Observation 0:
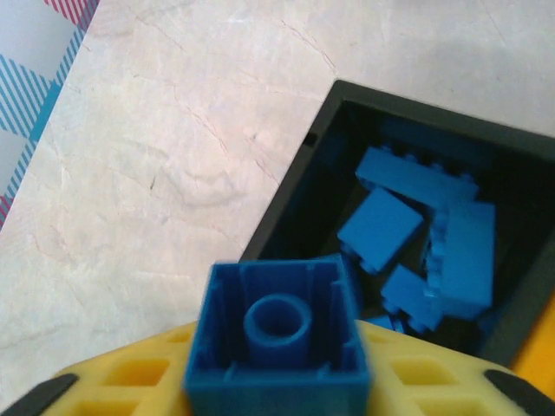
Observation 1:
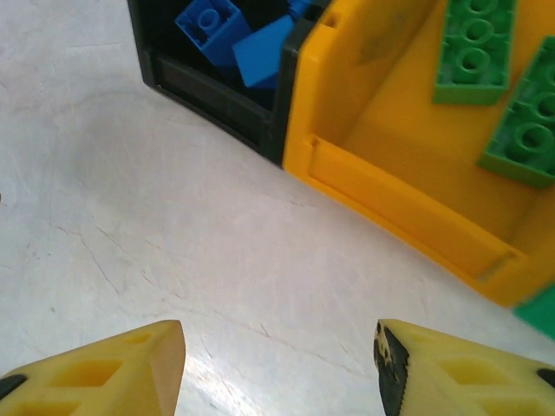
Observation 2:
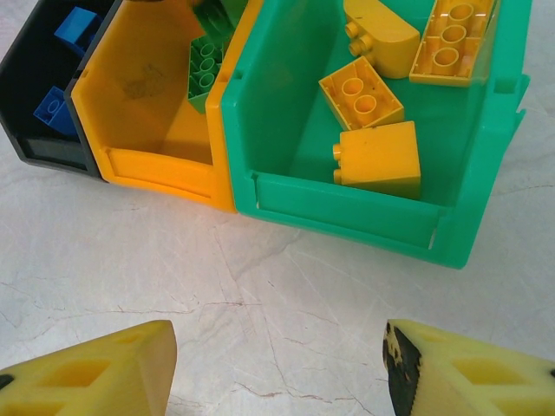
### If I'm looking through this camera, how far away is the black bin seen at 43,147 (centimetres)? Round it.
29 cm.

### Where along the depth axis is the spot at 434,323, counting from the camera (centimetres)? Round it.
17 cm.

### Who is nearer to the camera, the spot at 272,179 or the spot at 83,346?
The spot at 83,346.

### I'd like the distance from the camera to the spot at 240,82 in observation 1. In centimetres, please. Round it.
23 cm.

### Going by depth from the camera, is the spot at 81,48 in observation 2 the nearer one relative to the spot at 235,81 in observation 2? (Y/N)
N.

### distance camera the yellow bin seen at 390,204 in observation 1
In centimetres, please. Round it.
15 cm.

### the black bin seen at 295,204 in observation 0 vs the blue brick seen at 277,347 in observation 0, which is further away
The black bin.

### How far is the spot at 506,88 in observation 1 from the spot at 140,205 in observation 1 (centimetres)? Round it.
23 cm.

